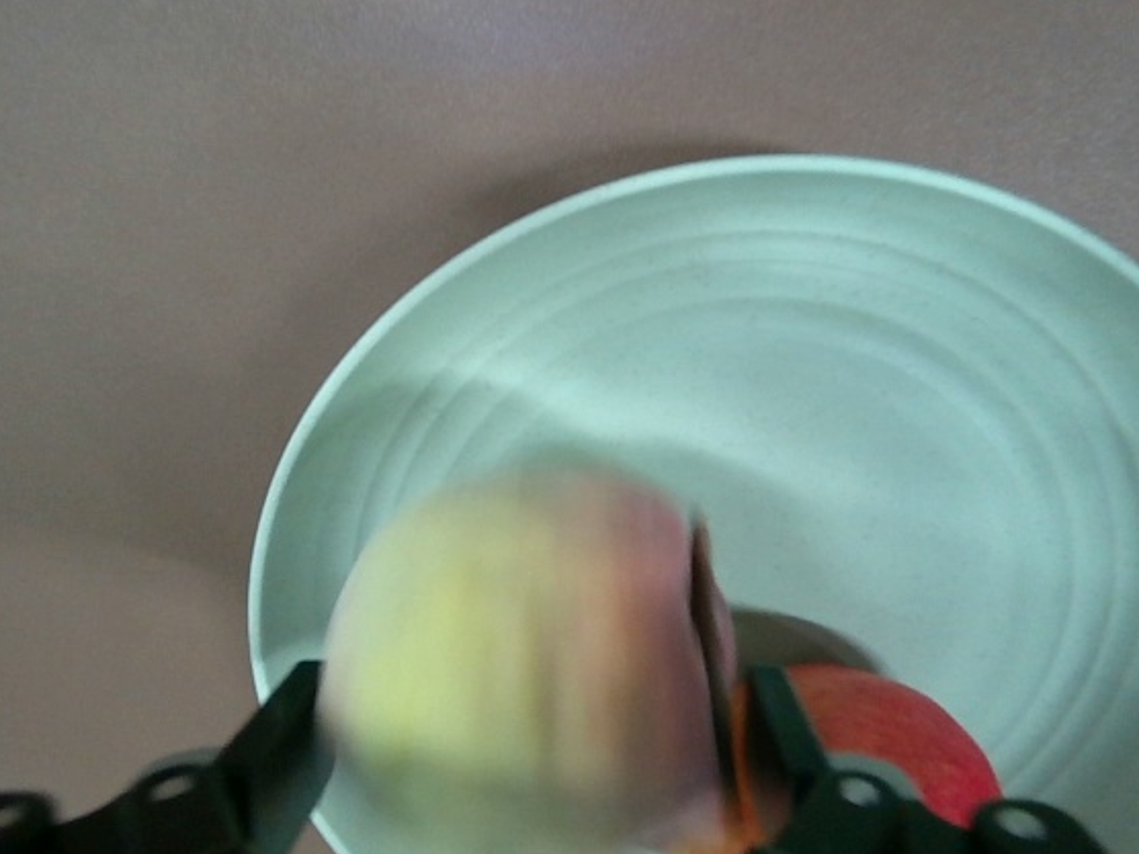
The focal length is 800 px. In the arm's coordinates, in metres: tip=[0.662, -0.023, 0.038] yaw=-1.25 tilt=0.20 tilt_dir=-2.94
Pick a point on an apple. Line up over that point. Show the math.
Apple: pixel (533, 644)
Going straight down, the gripper lands at: (558, 591)
Offset right in the picture ≈ 0.002 m
Offset up in the picture ≈ 0.041 m, after correcting for the viewing angle (in raw pixels, the point is below the landing spot)
Picture right, in the arm's axes = (cos(yaw), sin(yaw)) = (cos(-1.25), sin(-1.25)) = (0.315, -0.949)
Picture up, in the arm's axes = (-sin(yaw), cos(yaw)) = (0.949, 0.315)
Move = offset right * picture right + offset up * picture up = 0.002 * (0.315, -0.949) + 0.041 * (0.949, 0.315) = (0.040, 0.011) m
Target = tip + move = (0.662, -0.023) + (0.040, 0.011) = (0.702, -0.012) m
Length of the move = sqrt(0.040^2 + 0.011^2) = 0.041 m
Lined up before the move (within 0.02 m)? 0.041 >= 0.02, so no
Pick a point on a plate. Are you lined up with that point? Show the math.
Plate: pixel (955, 441)
Going straight down, the gripper lands at: (558, 591)
Offset right in the picture ≈ 0.093 m
Offset up in the picture ≈ 0.042 m
Picture right, in the arm's axes = (cos(yaw), sin(yaw)) = (cos(-1.25), sin(-1.25)) = (0.315, -0.949)
Picture up, in the arm's axes = (-sin(yaw), cos(yaw)) = (0.949, 0.315)
Move = offset right * picture right + offset up * picture up = 0.093 * (0.315, -0.949) + 0.042 * (0.949, 0.315) = (0.069, -0.075) m
Target = tip + move = (0.662, -0.023) + (0.069, -0.075) = (0.731, -0.098) m
Length of the move = sqrt(0.069^2 + (-0.075)^2) = 0.102 m
Lined up (within 0.02 m)? 0.102 >= 0.02, so no
